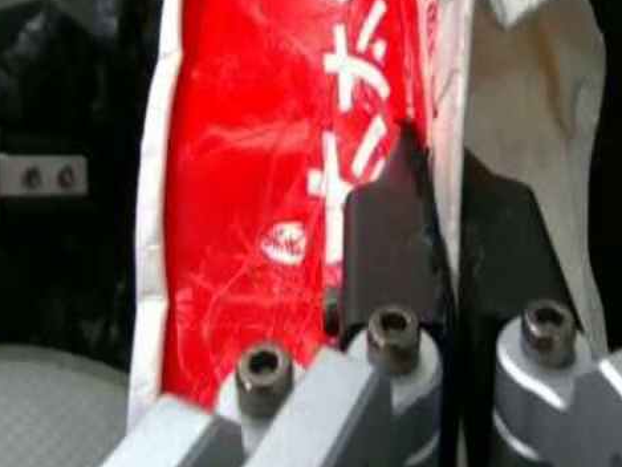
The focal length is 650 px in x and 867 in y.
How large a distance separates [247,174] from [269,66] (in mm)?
21

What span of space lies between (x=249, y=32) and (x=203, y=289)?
1.90 inches

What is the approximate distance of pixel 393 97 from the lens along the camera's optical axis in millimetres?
141

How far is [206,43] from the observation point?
16.3 cm

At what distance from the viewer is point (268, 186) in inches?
5.92

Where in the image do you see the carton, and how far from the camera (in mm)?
[303,130], 149 mm

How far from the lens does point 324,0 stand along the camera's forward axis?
15.2cm

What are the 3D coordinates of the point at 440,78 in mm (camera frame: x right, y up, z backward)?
(24, 21, -115)

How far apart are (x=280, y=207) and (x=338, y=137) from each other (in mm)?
18

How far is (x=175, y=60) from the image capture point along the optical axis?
6.43 inches

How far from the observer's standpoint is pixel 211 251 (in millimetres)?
153

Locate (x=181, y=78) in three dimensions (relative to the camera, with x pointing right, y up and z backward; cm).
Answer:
(-3.2, 2.9, -16.4)

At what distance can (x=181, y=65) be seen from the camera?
0.539 ft

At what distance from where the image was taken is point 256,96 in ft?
0.51
